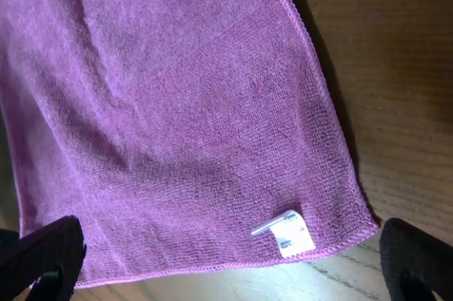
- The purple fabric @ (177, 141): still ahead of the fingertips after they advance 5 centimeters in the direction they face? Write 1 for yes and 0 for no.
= 1
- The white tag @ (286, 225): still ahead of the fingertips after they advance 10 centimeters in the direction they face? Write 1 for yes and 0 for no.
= 0
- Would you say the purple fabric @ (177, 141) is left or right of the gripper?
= left
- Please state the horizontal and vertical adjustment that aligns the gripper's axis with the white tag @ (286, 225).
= 3.1 centimeters to the right, then 4.5 centimeters down
